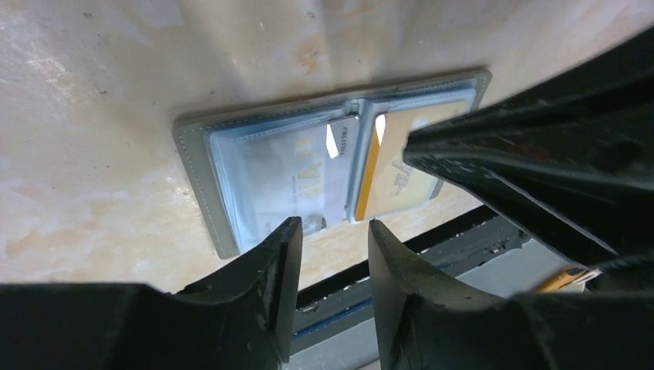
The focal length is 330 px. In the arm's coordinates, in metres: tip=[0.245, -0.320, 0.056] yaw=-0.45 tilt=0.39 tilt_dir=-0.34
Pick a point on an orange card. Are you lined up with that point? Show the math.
Orange card: at (390, 173)
Where the gripper would land: (307, 177)
Offset right in the picture ≈ 0.048 m
Offset up in the picture ≈ -0.014 m
Picture right, in the arm's axes = (cos(yaw), sin(yaw)) = (cos(-0.45), sin(-0.45)) = (0.900, -0.435)
Picture up, in the arm's axes = (-sin(yaw), cos(yaw)) = (0.435, 0.900)
Move = offset right · picture right + offset up · picture up = 0.048 · (0.900, -0.435) + (-0.014) · (0.435, 0.900) = (0.037, -0.033) m
Goal = tip + move = (0.245, -0.320) + (0.037, -0.033) = (0.282, -0.353) m
Length of the move = √(0.037² + (-0.033)²) = 0.050 m
Lined up (within 0.02 m)? 0.050 ≥ 0.02, so no
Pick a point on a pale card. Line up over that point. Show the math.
Pale card: at (281, 173)
Where the gripper would land: (307, 177)
Offset right in the picture ≈ -0.013 m
Offset up in the picture ≈ 0.007 m
Picture right, in the arm's axes = (cos(yaw), sin(yaw)) = (cos(-0.45), sin(-0.45)) = (0.900, -0.435)
Picture up, in the arm's axes = (-sin(yaw), cos(yaw)) = (0.435, 0.900)
Move = offset right · picture right + offset up · picture up = -0.013 · (0.900, -0.435) + 0.007 · (0.435, 0.900) = (-0.009, 0.012) m
Goal = tip + move = (0.245, -0.320) + (-0.009, 0.012) = (0.236, -0.308) m
Length of the move = √((-0.009)² + 0.012²) = 0.015 m
Lined up before the move (within 0.02 m)? 0.015 < 0.02, so yes
